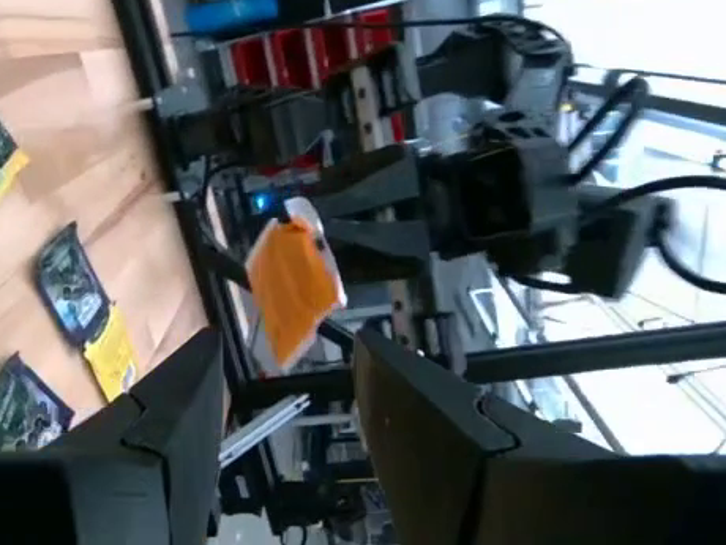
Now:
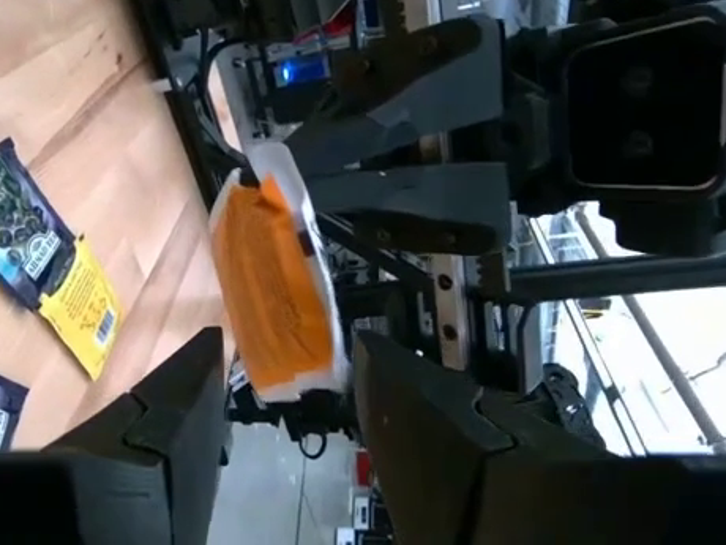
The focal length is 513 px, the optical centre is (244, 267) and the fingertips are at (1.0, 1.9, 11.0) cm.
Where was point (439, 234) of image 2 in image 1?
[390, 265]
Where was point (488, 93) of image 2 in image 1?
[410, 183]
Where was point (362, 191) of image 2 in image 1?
[346, 231]
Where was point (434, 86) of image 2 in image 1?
[380, 178]
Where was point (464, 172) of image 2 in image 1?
[402, 226]
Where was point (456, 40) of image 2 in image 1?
[391, 155]
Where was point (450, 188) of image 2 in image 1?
[395, 235]
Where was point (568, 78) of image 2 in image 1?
[458, 178]
